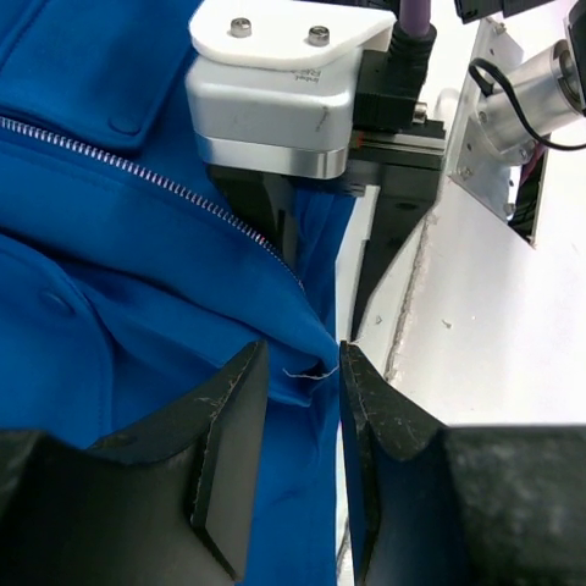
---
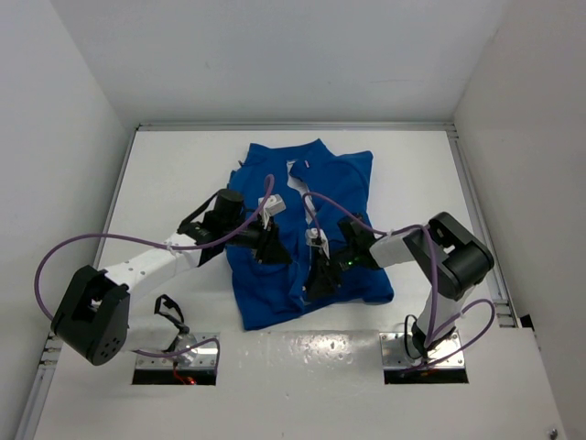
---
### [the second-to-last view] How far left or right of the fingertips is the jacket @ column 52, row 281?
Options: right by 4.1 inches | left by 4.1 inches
left by 4.1 inches

